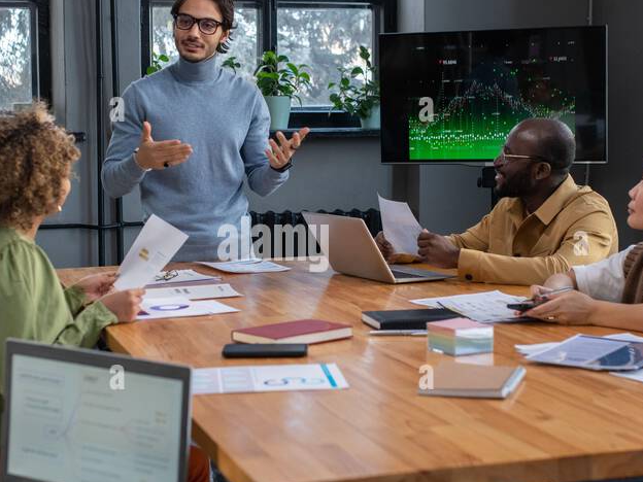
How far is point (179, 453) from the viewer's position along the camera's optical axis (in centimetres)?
169

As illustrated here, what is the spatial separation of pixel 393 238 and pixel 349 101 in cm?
268

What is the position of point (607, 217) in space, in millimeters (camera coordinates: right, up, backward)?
(824, 66, -3488)

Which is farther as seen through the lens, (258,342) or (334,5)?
(334,5)

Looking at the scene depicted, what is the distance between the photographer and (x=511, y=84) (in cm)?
558

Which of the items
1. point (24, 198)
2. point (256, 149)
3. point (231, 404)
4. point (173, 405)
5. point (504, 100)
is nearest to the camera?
point (173, 405)

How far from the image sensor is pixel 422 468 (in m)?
1.70

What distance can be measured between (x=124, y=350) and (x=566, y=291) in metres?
1.05

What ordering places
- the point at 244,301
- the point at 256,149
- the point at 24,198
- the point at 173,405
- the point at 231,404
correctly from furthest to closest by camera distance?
the point at 256,149 → the point at 244,301 → the point at 24,198 → the point at 231,404 → the point at 173,405

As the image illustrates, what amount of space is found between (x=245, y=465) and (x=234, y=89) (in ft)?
8.02

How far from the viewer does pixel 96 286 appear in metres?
3.17

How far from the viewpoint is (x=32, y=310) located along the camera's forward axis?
2.36 m

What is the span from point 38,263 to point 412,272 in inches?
59.1

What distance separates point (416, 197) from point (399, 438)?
14.7 feet

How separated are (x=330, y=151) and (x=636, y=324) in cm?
375

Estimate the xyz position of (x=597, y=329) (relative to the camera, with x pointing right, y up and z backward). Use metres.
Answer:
(0.64, -0.21, -2.79)

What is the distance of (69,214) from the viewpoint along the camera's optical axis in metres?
6.02

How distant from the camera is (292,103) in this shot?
250 inches

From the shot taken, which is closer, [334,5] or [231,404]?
[231,404]

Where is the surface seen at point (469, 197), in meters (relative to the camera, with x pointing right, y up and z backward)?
(0.78, 0.23, -6.33)

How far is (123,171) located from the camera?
374 cm

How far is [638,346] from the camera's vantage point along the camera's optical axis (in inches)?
97.8

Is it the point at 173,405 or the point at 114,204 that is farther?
the point at 114,204
